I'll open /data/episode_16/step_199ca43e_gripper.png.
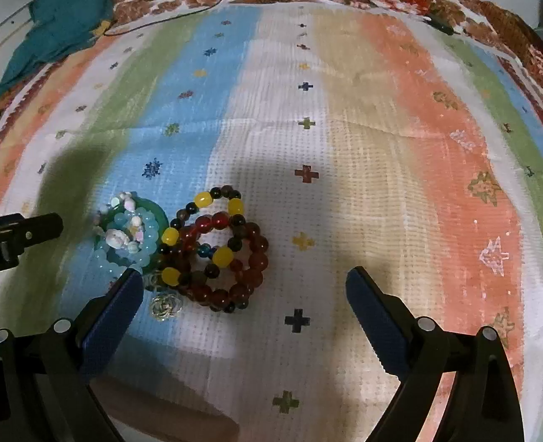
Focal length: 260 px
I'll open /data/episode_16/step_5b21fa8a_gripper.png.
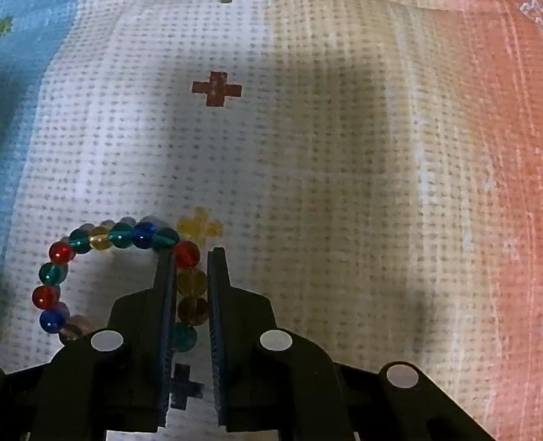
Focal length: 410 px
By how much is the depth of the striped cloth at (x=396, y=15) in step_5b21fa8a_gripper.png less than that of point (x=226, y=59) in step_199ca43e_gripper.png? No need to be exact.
13 cm
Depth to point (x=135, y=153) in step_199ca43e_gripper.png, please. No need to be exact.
23 cm
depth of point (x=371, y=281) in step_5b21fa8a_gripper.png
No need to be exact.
14 cm
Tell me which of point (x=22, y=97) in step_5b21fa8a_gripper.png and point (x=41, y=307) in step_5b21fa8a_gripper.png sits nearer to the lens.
point (x=41, y=307) in step_5b21fa8a_gripper.png
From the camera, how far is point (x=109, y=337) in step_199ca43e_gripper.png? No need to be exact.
7 cm
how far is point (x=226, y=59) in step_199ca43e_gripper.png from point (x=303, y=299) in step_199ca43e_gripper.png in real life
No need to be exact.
32 cm
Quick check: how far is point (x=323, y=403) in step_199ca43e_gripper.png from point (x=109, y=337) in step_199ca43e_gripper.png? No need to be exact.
13 cm
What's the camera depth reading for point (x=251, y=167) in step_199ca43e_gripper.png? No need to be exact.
21 cm
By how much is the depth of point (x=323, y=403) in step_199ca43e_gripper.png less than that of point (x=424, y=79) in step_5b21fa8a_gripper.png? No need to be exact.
3 cm
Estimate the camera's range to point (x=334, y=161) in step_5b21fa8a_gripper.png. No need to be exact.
15 cm
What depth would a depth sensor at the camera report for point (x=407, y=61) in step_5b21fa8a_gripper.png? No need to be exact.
16 cm
